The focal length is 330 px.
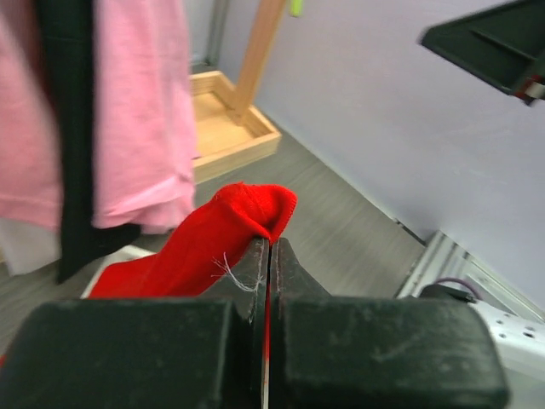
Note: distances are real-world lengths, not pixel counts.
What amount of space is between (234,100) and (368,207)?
1.214 feet

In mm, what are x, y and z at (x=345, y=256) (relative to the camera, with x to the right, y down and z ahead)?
(135, 95, 620)

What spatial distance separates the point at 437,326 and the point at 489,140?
2.249 ft

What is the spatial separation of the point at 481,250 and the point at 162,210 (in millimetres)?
678

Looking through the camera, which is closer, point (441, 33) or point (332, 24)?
point (441, 33)

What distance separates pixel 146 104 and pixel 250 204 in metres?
0.145

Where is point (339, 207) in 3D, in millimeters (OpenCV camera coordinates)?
(138, 4, 694)

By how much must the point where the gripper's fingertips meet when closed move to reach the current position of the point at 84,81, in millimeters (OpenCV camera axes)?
(-111, -92, 50)

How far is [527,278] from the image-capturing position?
2.187 ft

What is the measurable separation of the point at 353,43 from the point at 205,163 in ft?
1.258

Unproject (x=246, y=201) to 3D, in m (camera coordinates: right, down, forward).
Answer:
(-0.011, -0.002, 0.137)

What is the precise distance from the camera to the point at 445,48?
0.808ft

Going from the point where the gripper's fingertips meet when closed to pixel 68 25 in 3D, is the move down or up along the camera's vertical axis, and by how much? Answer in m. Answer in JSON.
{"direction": "up", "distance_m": 0.114}

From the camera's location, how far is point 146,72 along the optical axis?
0.726 feet

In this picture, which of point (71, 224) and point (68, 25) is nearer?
point (68, 25)

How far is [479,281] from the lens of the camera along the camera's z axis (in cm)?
67.9

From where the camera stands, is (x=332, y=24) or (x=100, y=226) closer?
(x=100, y=226)

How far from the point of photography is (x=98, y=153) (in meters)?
0.231

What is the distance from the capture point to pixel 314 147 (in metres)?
0.790

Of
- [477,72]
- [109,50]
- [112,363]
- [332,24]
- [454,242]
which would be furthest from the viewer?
[454,242]

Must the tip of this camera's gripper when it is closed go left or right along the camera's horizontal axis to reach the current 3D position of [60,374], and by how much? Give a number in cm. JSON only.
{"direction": "left", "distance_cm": 1.7}

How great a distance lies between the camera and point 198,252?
14.7 cm

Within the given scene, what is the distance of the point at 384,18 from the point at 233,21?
38.8 cm

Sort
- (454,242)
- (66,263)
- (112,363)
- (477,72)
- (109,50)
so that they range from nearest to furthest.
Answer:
(112,363) → (109,50) → (477,72) → (66,263) → (454,242)

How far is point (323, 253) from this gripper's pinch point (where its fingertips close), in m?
0.474

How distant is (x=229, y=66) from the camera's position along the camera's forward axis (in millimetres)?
900

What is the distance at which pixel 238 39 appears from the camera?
0.842m
